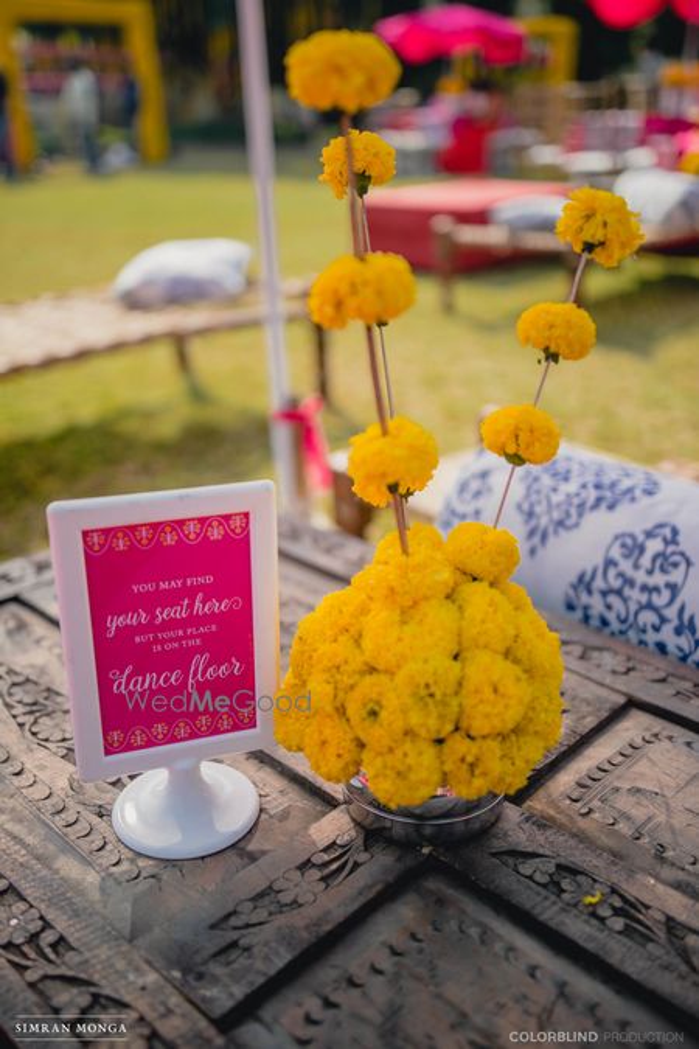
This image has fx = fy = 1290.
What distance separates the silver bowl from the camera? Answer: roughly 78.5 cm
For the white picture frame @ (81, 617) and the spot at pixel (556, 532), which is farther from the camera? Answer: the spot at pixel (556, 532)
I want to know how far the white oval stand is from the camera. Answer: roughly 81.9 cm
Estimate depth: the yellow marigold ball centerpiece @ (424, 595). Answer: roughly 74.3 cm
